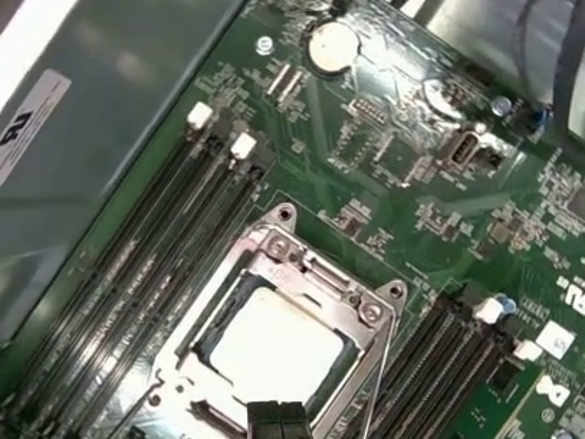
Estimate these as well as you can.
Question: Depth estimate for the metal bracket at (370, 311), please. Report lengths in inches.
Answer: Looks like 9.2 in.

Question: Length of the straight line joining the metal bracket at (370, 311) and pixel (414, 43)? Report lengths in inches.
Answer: My estimate is 4.4 in.

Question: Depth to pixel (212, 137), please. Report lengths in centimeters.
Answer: Approximately 21.9 cm.

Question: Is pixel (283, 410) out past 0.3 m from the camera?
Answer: no

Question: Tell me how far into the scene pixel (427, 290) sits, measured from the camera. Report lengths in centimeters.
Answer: That's 24.2 cm.

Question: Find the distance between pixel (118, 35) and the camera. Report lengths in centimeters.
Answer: Its depth is about 13.6 cm.

